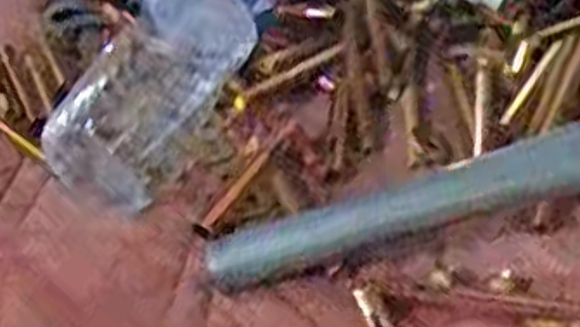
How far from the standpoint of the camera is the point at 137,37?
1.780 ft

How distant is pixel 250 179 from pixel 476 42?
0.177 meters

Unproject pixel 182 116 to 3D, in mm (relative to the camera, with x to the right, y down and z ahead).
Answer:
(-54, -23, 507)

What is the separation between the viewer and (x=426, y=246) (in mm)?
452

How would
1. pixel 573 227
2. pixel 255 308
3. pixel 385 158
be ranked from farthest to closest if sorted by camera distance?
pixel 385 158 → pixel 573 227 → pixel 255 308

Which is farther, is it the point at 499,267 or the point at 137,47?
the point at 137,47

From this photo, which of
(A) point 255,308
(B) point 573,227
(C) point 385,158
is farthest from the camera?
(C) point 385,158

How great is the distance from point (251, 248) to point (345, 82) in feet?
0.489

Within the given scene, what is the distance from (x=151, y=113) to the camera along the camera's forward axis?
0.502 metres

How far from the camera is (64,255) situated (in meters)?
0.459

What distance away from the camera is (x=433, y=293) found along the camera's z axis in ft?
1.410

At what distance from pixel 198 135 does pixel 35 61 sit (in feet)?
0.457

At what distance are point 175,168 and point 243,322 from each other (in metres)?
0.108

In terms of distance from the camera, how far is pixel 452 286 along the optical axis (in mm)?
434

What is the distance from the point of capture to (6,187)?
50.2 cm

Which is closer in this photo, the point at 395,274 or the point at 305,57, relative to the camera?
the point at 395,274

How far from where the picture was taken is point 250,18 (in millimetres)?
530

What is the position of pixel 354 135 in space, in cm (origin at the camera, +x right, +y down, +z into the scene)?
(3.3, -1.4, 53.2)

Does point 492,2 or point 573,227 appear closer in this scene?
point 573,227

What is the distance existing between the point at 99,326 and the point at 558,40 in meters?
0.295

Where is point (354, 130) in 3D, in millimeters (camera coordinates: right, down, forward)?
(33, -17, 533)

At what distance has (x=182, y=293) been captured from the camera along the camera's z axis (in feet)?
1.437

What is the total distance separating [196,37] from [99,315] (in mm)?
180
